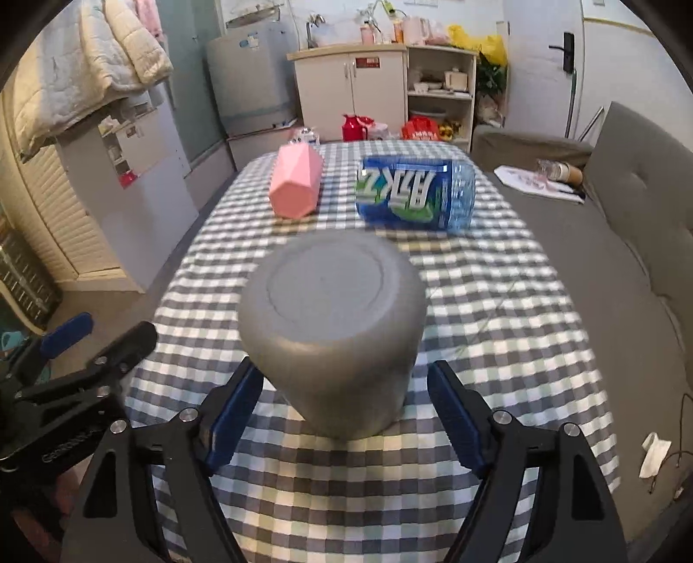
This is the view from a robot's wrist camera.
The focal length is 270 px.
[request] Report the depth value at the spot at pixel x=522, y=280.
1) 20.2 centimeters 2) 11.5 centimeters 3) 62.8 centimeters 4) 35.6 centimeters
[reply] 1
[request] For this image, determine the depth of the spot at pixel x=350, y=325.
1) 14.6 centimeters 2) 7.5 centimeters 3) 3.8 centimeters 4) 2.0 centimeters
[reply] 2
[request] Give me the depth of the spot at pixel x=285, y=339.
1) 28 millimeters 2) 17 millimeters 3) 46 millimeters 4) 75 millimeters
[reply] 4
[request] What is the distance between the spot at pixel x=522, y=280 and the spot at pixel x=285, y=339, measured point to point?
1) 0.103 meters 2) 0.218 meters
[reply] 2
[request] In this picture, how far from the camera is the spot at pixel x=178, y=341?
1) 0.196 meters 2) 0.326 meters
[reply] 1
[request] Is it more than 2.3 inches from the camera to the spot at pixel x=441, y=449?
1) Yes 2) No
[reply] 1
